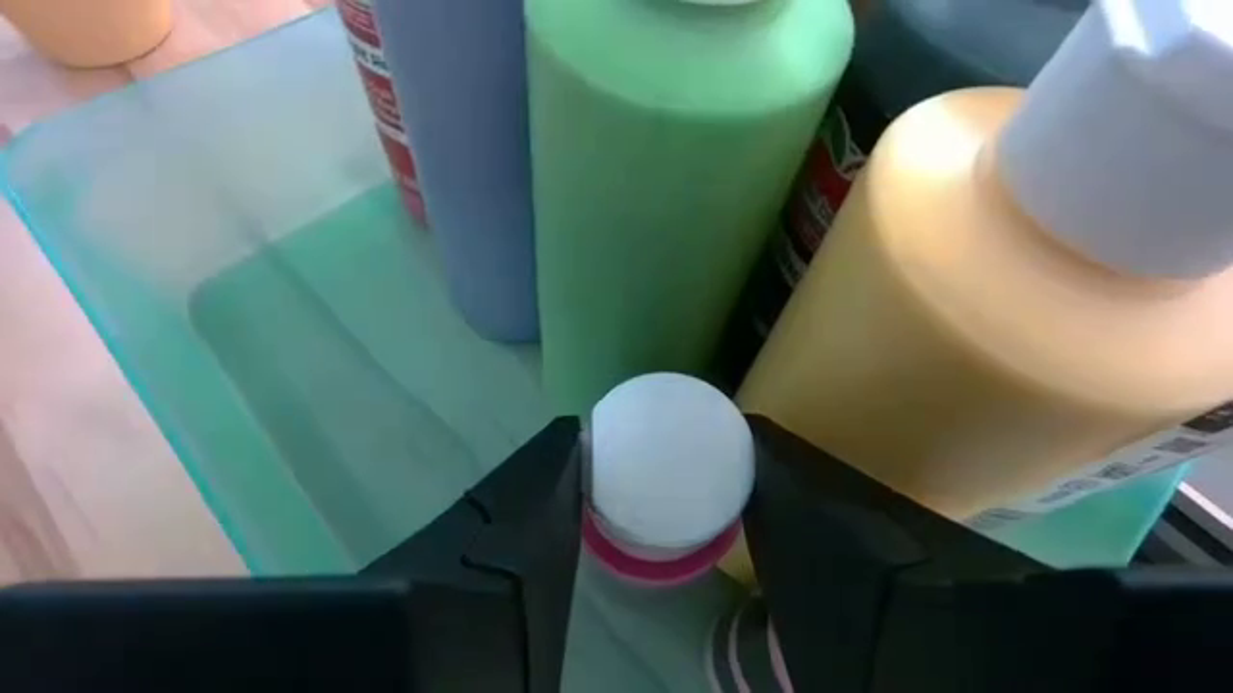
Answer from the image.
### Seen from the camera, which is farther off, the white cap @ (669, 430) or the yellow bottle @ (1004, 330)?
That's the white cap.

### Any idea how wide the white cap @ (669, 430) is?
Around 2.4 centimeters across.

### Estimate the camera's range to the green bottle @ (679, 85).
Estimated at 7.5 centimeters.

